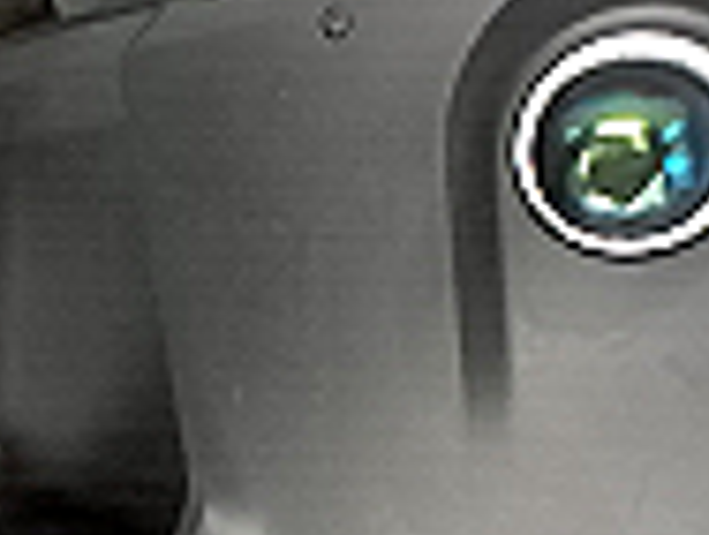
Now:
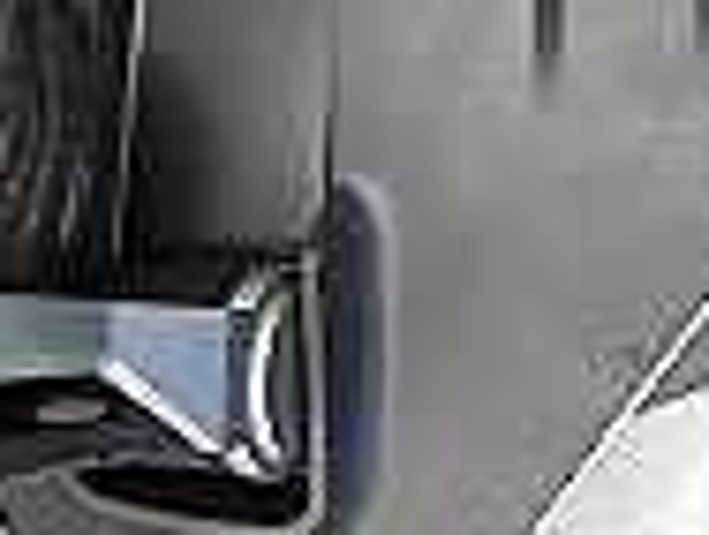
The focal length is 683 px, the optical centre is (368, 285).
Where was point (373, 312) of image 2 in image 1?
out of view
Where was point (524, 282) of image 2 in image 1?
out of view
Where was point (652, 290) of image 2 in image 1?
out of view
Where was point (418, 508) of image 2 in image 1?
out of view
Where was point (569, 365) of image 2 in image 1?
out of view
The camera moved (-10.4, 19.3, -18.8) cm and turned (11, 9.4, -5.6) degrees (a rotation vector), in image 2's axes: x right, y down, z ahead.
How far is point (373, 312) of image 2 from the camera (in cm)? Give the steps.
Same point in image 1: out of view, so can't triangulate
Depth ≈ 40.9 cm
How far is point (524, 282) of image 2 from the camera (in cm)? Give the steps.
Same point in image 1: out of view, so can't triangulate
Depth ≈ 38.8 cm
